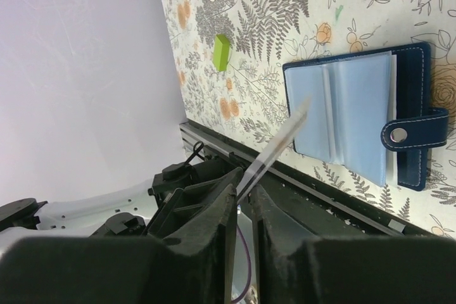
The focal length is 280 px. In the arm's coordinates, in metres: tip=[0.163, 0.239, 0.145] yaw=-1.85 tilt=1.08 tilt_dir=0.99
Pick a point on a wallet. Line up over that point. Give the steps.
Wallet: pixel (370, 131)
Going straight down, the gripper lands at: (385, 135)
Offset right in the picture ≈ -0.014 m
Offset up in the picture ≈ -0.005 m
Picture right, in the arm's axes = (cos(yaw), sin(yaw)) = (cos(-1.85), sin(-1.85)) = (-0.276, -0.961)
Picture up, in the arm's axes = (-sin(yaw), cos(yaw)) = (0.961, -0.276)
Move = offset right × picture right + offset up × picture up = -0.014 × (-0.276, -0.961) + (-0.005) × (0.961, -0.276) = (-0.001, 0.015) m
Goal = tip + move = (0.163, 0.239) + (-0.001, 0.015) = (0.162, 0.254) m
Distance to move = √((-0.001)² + 0.015²) = 0.015 m
Lined up already (within 0.02 m)? 0.015 < 0.02, so yes
